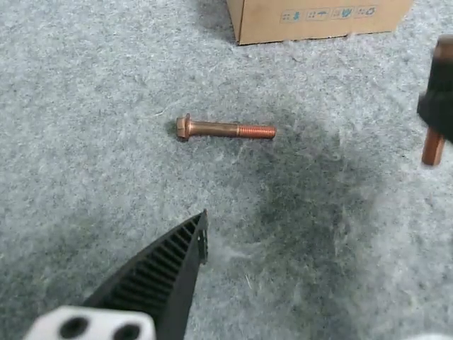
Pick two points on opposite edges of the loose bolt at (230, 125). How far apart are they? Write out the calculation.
Physical size ~ 6.9 cm
Endpoints: (176, 126), (267, 125)
Size in pixels = sqrt((267 - 176)**2 + (126 - 125)**2) = 91 px
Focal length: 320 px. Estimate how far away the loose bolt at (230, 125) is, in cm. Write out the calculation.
Distance = focal length * physical size / size in pixels = 320 * 6.9 / 91 = 24.3 cm
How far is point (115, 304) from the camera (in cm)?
8.3
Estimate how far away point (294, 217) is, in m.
0.221
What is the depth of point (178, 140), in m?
0.244
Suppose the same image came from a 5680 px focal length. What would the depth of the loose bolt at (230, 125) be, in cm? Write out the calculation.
Distance = focal length * physical size / size in pixels = 5680 * 6.9 / 91 = 430.7 cm
